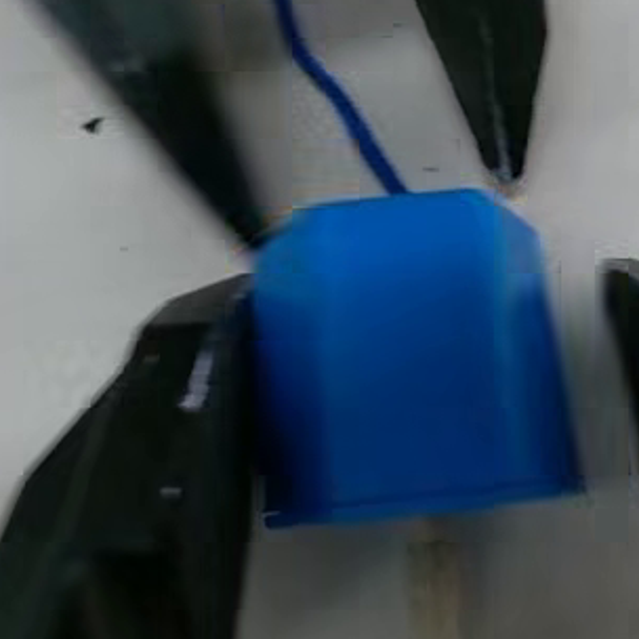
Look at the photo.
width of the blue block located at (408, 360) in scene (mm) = 32
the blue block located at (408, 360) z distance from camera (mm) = 77
